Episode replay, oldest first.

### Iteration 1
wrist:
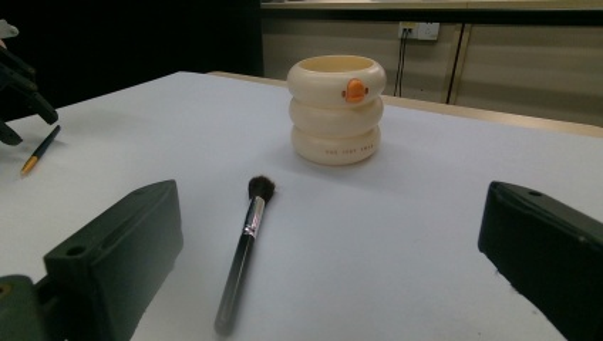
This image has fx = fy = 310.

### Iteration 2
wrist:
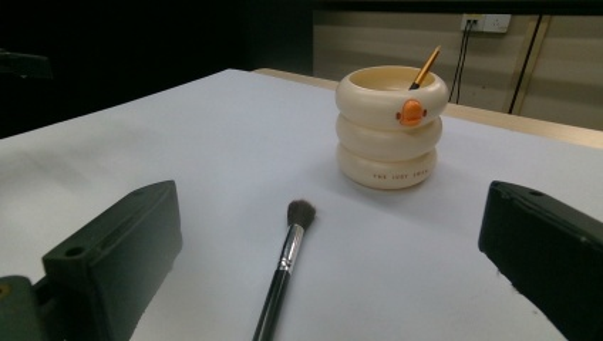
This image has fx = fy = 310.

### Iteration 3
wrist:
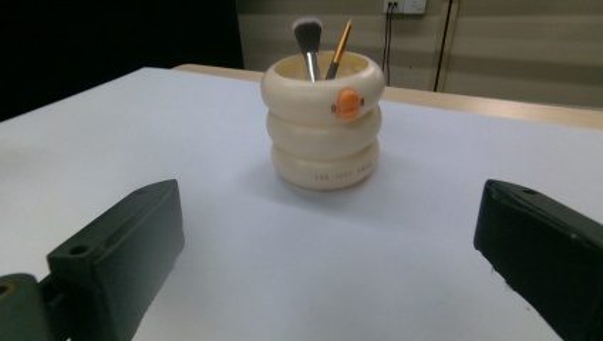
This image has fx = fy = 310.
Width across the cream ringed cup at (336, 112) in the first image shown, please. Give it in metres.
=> Approximately 0.097 meters.
